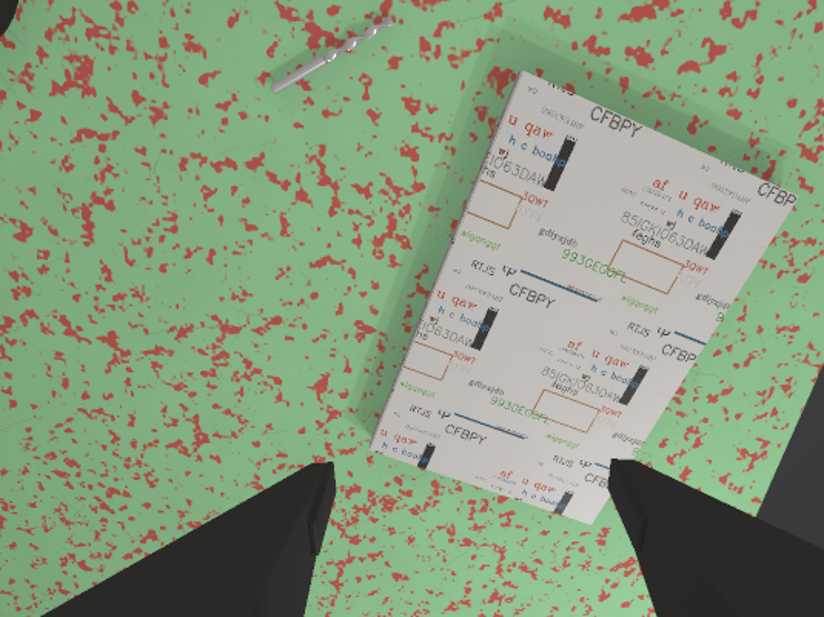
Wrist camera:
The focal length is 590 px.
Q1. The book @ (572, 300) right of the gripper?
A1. Yes

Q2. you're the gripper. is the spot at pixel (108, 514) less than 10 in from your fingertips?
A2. No

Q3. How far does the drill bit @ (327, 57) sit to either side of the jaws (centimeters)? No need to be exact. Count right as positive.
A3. -7

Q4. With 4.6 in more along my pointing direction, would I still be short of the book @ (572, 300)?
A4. Yes

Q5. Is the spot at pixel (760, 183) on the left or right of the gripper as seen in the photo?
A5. right

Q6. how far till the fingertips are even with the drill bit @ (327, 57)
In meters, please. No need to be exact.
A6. 0.25

